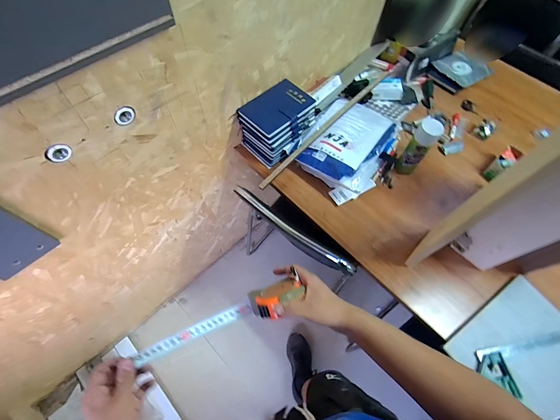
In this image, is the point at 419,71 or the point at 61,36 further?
the point at 419,71

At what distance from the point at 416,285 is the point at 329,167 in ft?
1.367

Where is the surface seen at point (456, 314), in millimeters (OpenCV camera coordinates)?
(462, 273, 760)

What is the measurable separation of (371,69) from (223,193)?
0.760 m

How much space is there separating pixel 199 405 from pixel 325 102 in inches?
51.35

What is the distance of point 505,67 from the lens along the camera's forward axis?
1.189m

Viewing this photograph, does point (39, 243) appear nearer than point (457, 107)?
Yes

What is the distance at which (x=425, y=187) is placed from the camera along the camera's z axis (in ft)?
3.096

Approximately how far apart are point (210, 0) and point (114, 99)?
281 mm

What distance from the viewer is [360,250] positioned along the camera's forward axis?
0.847m

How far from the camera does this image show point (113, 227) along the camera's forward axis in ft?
2.724

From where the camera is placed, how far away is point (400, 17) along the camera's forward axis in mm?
1059

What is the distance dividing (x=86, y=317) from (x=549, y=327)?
141.3 cm

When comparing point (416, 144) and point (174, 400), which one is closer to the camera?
point (416, 144)

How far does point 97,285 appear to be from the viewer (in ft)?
3.151

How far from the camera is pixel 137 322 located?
131.7cm

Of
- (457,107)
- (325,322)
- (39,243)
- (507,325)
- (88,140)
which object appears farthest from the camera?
(457,107)

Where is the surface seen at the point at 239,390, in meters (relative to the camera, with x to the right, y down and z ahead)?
(-0.175, 0.778, 1.253)

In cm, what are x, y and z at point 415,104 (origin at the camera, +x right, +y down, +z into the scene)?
(50.9, -39.7, 109.2)

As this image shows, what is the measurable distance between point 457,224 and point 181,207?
0.856 m

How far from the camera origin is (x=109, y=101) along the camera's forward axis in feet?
1.916

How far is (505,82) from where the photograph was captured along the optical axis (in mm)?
1189

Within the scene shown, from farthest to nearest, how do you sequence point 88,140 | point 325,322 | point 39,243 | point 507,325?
point 507,325, point 39,243, point 88,140, point 325,322
